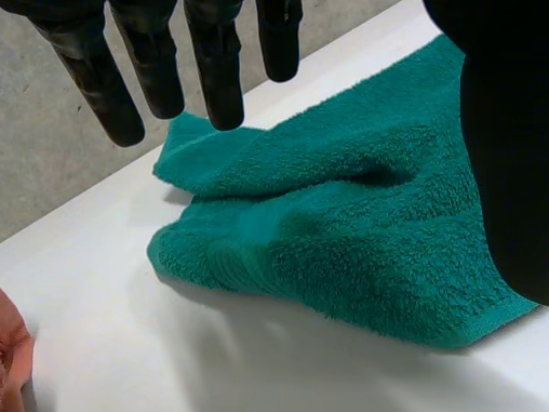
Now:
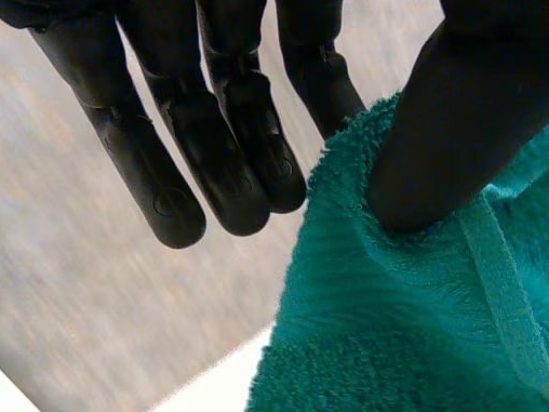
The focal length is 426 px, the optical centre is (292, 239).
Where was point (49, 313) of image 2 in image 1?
out of view
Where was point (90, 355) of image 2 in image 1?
out of view
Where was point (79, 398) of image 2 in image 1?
out of view
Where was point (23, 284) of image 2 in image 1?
out of view
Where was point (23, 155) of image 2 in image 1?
out of view
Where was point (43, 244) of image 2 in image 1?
out of view
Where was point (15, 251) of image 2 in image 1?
out of view
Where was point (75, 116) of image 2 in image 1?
out of view
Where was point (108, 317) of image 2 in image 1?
out of view
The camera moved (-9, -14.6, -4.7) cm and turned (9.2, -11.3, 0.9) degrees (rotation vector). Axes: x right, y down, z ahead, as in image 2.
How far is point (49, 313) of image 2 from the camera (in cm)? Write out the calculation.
Match in image 1: out of view, so can't triangulate
Estimated depth ~ 63.1 cm
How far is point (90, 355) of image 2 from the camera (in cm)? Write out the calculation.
Match in image 1: out of view, so can't triangulate
Estimated depth ~ 66.0 cm
